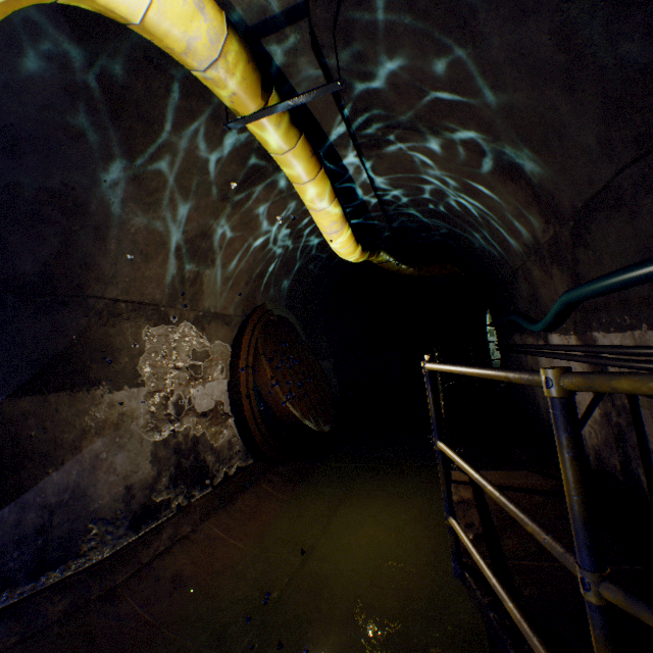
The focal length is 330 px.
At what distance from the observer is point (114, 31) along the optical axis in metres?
2.31

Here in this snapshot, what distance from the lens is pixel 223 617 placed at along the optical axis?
2936 mm

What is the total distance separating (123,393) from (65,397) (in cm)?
54

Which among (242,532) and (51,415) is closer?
(51,415)

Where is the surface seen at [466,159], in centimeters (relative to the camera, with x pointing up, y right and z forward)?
(179, 151, 351)

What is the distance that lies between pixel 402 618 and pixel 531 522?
2.62m

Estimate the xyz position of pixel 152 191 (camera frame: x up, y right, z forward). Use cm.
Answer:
(140, -181, 339)

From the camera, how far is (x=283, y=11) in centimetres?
226

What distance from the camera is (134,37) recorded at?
2375 millimetres

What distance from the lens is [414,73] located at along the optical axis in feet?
8.92

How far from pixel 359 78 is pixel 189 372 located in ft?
12.8

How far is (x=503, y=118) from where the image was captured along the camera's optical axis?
8.59 ft

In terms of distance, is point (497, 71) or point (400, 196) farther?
point (400, 196)

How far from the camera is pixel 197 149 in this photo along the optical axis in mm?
3381

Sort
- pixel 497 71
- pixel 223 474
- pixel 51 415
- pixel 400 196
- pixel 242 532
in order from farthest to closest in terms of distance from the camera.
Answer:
pixel 400 196, pixel 223 474, pixel 242 532, pixel 51 415, pixel 497 71

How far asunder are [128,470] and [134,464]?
3.3 inches

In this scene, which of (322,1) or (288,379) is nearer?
(322,1)

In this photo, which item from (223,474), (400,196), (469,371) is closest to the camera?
(469,371)

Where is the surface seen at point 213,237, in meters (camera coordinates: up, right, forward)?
(1.22, -1.54, 4.45)

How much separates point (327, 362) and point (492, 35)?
8.19 m

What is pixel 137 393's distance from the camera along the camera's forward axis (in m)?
3.68

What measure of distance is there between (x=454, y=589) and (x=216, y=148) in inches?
199

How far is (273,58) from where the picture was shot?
259cm
